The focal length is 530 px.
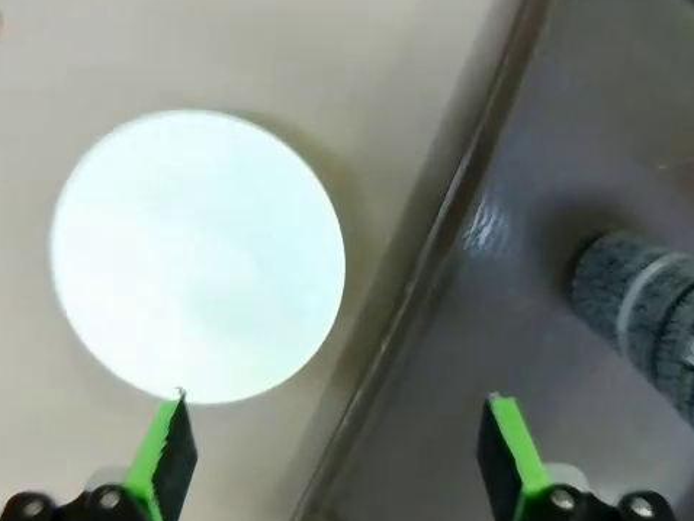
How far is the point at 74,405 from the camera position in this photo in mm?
255

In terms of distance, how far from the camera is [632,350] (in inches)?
6.89

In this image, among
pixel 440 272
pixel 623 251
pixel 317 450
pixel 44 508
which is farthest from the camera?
pixel 317 450

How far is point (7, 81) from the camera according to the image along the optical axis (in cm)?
21.0

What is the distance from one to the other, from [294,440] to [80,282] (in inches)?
5.45

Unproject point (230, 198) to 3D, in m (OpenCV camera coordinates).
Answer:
(-0.040, -0.021, 0.176)

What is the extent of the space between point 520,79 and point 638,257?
0.09 metres

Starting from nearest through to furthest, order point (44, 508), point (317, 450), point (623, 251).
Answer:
point (44, 508), point (623, 251), point (317, 450)

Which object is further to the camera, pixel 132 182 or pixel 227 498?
pixel 227 498

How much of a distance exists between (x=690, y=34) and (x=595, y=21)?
58 millimetres

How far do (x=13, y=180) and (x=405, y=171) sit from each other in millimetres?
191

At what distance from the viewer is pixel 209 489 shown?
0.887 feet

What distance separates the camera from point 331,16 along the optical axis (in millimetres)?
210

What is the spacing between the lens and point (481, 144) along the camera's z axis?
0.735 ft

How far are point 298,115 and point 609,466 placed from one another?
0.26 metres

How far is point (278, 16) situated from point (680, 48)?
197mm

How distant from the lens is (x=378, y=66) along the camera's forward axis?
0.710 feet

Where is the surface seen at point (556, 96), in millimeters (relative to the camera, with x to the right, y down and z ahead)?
(95, -74, 218)

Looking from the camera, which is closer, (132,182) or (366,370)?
(132,182)

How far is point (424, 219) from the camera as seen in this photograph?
23.4 cm

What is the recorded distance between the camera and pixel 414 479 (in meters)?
0.27

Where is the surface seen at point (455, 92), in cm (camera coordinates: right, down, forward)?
(4.8, -7.4, 22.0)

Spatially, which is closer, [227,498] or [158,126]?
[158,126]
